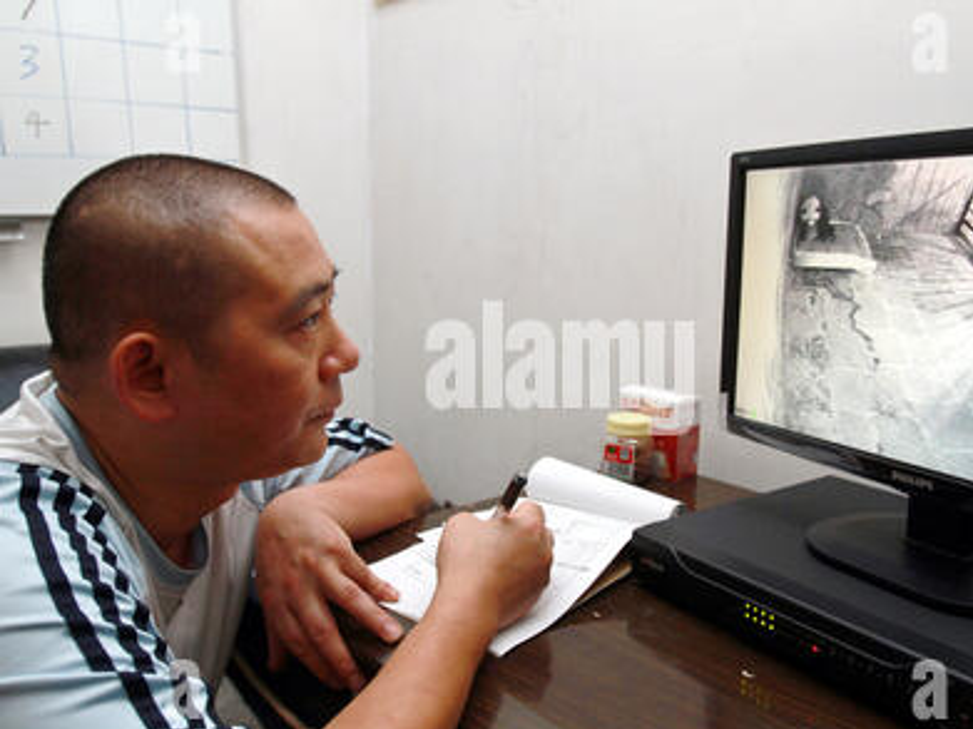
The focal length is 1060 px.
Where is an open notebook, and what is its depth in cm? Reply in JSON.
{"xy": [576, 548], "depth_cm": 91.9}
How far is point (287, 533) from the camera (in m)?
0.879
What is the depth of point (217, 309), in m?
0.731
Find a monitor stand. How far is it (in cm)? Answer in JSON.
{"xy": [941, 558], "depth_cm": 81.2}
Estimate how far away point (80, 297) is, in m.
0.736
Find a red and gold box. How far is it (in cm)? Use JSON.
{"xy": [668, 429], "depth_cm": 111.2}
